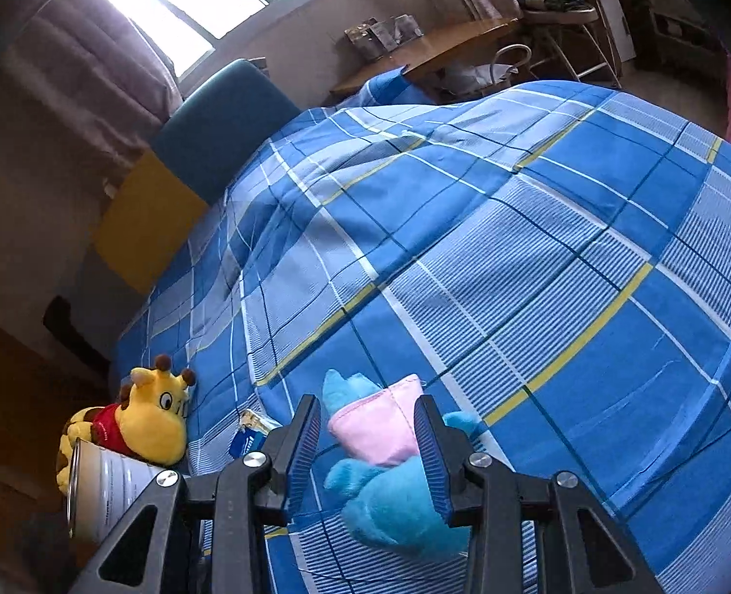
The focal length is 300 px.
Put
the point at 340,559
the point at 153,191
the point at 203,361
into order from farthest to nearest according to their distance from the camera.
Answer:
the point at 153,191, the point at 203,361, the point at 340,559

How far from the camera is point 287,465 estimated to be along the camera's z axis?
0.072 m

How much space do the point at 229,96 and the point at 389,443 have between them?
0.893 metres

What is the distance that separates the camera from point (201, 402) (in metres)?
0.347

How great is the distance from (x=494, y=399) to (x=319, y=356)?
16.0 centimetres

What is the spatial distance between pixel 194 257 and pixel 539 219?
0.714 m

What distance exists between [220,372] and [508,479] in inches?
14.64

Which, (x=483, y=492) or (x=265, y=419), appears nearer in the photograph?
(x=483, y=492)

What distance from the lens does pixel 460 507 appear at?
0.192 ft

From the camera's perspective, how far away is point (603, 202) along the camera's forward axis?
0.177 metres

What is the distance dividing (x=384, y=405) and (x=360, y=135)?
45.6 centimetres

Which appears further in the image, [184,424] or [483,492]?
[184,424]

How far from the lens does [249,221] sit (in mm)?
454

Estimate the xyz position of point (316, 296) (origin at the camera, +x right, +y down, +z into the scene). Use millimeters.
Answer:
(-52, -1, 313)

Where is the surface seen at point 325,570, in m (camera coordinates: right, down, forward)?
(-0.030, 0.197, 0.149)

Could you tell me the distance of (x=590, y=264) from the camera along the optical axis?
0.544ft

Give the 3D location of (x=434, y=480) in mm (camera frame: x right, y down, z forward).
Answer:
(21, 55, 77)

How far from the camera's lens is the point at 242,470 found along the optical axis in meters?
0.067

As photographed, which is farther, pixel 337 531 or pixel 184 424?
pixel 184 424

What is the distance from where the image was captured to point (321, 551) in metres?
0.160

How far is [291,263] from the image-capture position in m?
0.371

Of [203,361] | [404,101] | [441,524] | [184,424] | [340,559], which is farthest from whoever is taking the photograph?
[404,101]

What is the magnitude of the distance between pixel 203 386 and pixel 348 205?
0.308 metres
